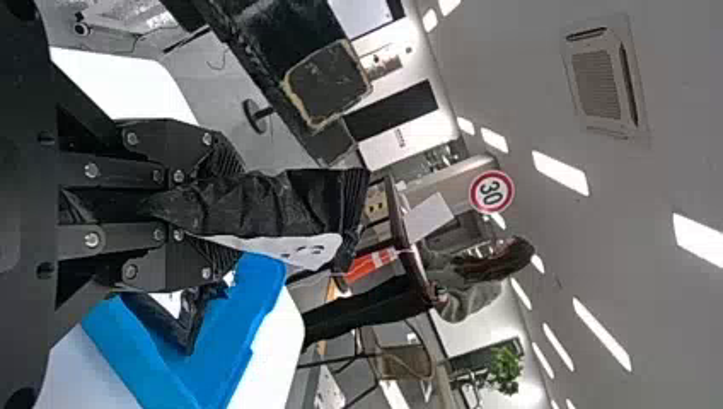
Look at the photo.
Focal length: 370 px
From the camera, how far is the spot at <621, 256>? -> Around 3635 mm.
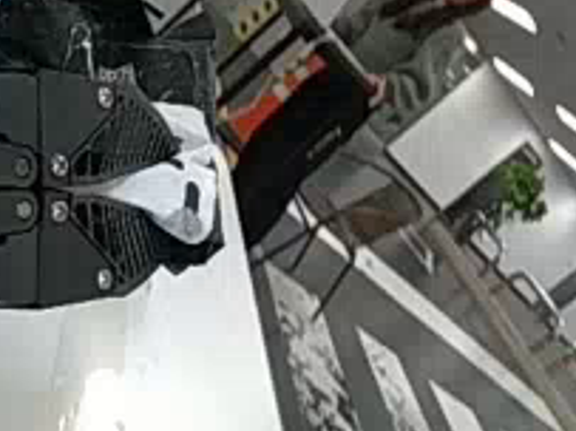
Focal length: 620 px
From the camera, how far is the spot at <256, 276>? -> Around 2835 mm.
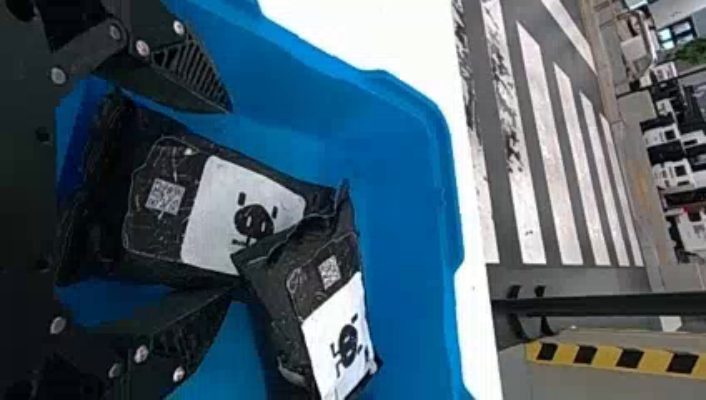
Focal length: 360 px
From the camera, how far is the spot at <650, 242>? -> Around 5209 mm.
